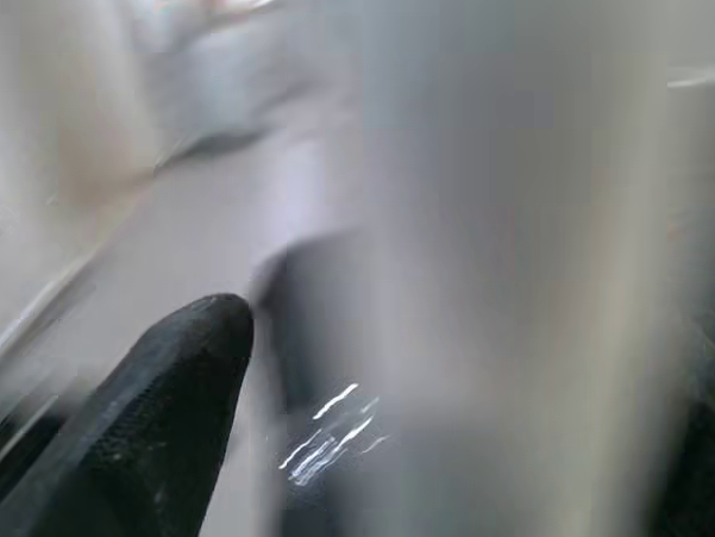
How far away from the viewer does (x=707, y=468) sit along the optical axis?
67 mm

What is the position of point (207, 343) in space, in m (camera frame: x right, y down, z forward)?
(-0.024, 0.012, 0.079)

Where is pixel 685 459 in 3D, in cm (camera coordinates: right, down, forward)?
(4.7, 2.7, 6.9)

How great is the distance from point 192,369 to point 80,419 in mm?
16

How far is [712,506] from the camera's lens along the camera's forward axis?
0.066 metres

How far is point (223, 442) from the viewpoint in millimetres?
79

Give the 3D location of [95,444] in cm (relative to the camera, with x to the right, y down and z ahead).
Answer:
(-3.2, 2.2, 6.0)

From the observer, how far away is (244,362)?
0.291 ft

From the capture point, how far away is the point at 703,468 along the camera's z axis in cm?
6.8

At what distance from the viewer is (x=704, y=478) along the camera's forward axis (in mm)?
68

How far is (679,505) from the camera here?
0.228ft

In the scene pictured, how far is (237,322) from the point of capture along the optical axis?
0.090 meters

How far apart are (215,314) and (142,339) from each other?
0.044 ft

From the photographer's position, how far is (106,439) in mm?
60
